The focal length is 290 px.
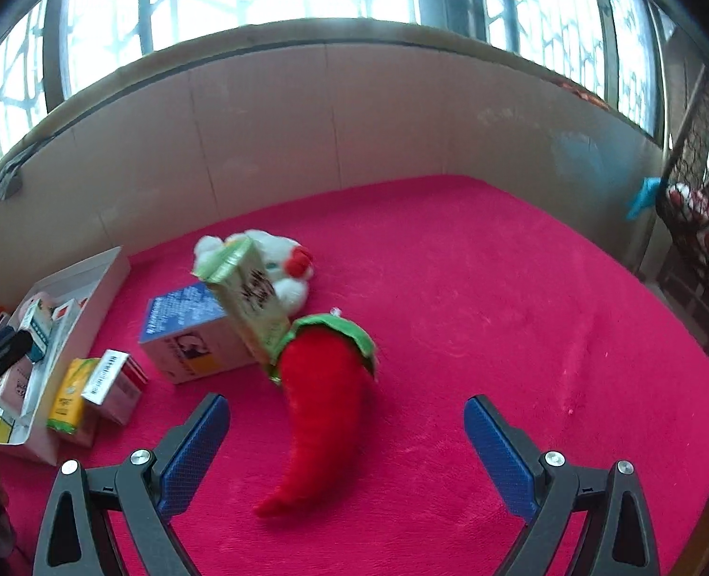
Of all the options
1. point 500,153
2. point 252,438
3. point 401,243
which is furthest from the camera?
point 500,153

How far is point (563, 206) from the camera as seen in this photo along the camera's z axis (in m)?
0.672

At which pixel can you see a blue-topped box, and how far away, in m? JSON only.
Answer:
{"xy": [187, 333], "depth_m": 0.156}

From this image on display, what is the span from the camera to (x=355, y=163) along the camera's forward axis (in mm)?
433

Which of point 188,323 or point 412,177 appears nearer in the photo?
point 188,323

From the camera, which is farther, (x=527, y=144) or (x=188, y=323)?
(x=527, y=144)

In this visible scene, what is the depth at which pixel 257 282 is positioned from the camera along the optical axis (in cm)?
16.6

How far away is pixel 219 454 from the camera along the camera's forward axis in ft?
0.456

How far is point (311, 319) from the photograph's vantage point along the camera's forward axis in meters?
0.152

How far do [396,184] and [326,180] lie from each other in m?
0.113

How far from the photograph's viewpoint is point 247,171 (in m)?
0.381

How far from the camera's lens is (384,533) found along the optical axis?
0.103 meters

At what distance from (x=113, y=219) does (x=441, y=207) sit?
48.3 cm

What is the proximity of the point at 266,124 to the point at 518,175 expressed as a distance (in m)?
0.531

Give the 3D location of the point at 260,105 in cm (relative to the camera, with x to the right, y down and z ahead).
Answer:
(-12.6, -25.6, 33.3)

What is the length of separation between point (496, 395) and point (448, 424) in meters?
0.038

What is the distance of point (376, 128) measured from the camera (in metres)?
0.410

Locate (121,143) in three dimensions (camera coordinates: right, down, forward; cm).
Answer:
(-32.1, -21.4, 27.5)
